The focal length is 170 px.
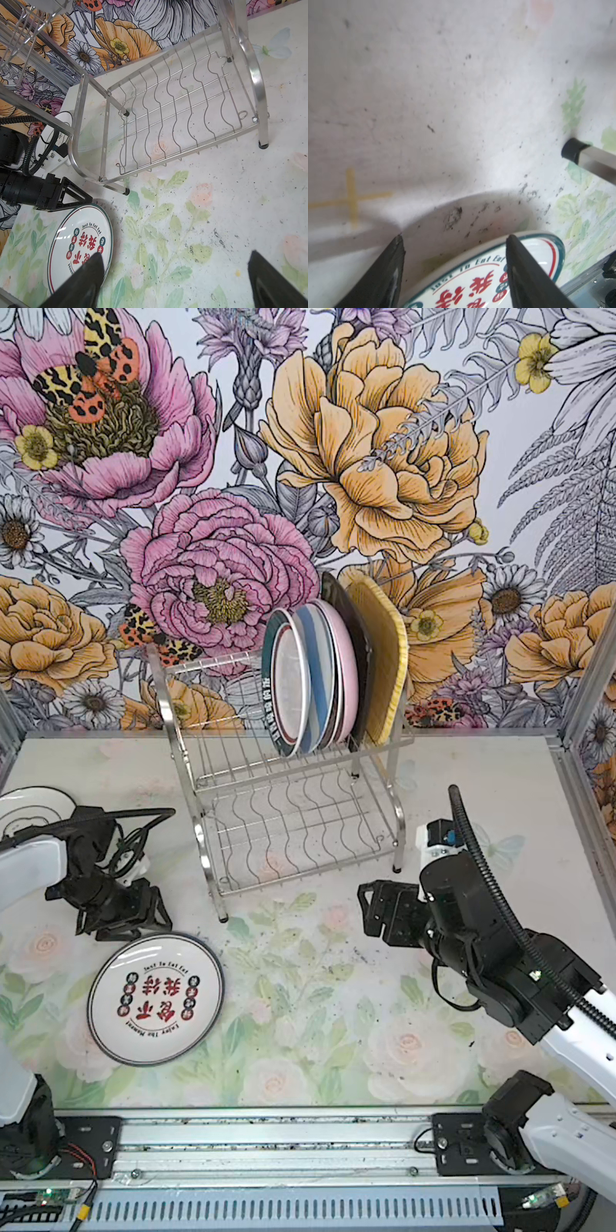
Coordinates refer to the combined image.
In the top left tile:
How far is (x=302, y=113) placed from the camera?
271 millimetres

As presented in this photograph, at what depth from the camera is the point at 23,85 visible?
0.72 m

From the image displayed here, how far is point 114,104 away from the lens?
49.0cm

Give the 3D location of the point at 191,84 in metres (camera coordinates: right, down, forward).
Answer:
(0.097, -0.161, 0.428)

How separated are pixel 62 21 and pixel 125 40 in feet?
0.65

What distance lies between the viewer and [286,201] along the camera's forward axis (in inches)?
9.40

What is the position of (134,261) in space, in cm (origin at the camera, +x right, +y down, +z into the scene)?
(-3.7, 19.7, 33.7)

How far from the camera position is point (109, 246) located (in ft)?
1.20

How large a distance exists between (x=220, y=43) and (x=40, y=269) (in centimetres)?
70.6

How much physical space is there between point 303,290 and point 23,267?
0.64 metres

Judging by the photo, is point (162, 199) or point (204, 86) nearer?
point (162, 199)

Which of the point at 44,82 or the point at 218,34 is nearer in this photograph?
the point at 218,34

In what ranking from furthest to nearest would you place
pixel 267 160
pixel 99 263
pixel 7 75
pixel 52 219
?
pixel 7 75 > pixel 52 219 > pixel 267 160 > pixel 99 263

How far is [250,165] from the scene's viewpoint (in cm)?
28.6

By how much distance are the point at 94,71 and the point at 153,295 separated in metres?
0.75

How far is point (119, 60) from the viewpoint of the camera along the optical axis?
673 mm

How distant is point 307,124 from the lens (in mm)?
261
